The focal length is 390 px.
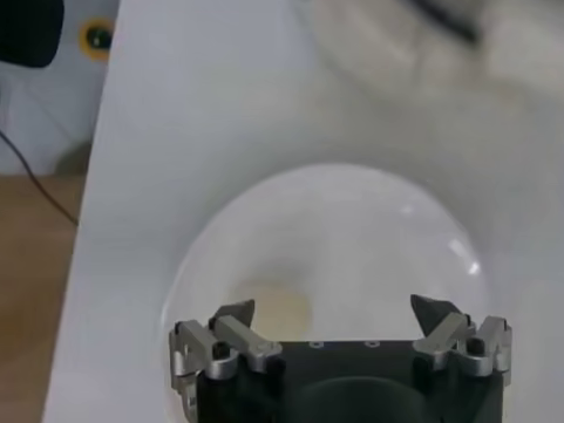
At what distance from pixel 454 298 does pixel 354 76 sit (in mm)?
243

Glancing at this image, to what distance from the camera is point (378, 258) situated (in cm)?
37.1

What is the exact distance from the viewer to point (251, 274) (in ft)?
1.17

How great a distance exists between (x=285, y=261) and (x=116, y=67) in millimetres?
226

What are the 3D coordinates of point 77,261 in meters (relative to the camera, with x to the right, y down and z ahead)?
(-0.172, 0.043, 0.342)

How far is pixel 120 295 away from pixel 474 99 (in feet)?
1.30

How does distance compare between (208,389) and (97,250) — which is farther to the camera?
(97,250)

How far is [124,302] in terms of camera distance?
34.6 centimetres

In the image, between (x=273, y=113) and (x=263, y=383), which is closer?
(x=263, y=383)

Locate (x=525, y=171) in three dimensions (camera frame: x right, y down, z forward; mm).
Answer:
(269, -44, 402)

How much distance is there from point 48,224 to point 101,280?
0.72 meters

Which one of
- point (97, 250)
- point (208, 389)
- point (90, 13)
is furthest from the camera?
point (90, 13)

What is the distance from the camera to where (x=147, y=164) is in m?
0.35

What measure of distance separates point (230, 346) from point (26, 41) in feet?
2.88

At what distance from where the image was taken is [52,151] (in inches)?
34.35

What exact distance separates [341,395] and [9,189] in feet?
3.39

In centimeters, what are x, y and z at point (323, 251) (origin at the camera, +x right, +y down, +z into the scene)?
(4.0, 3.8, 36.5)

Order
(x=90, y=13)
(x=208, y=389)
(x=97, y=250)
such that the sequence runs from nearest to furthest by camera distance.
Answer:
(x=208, y=389) < (x=97, y=250) < (x=90, y=13)

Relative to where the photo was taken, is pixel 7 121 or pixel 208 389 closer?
pixel 208 389

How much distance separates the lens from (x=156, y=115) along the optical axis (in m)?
0.35

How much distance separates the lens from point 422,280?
0.38 meters

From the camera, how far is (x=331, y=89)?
0.37 m

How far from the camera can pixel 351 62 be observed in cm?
37.4
